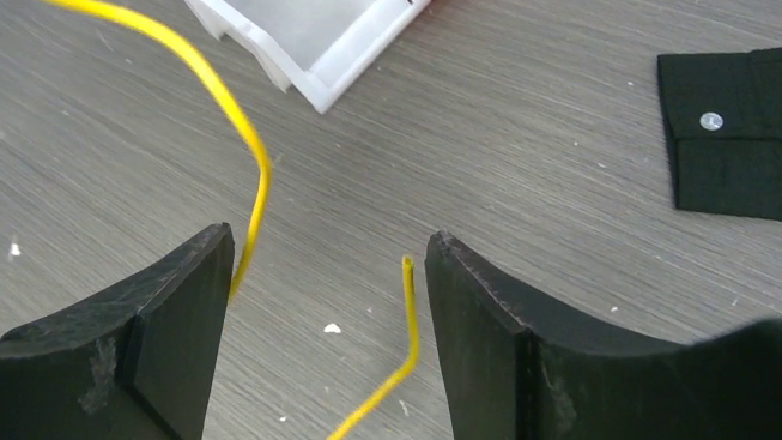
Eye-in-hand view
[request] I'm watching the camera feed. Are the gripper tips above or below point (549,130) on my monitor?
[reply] below
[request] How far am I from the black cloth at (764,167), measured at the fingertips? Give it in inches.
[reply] approx 11.9 in
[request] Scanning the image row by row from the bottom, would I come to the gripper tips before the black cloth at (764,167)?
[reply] yes
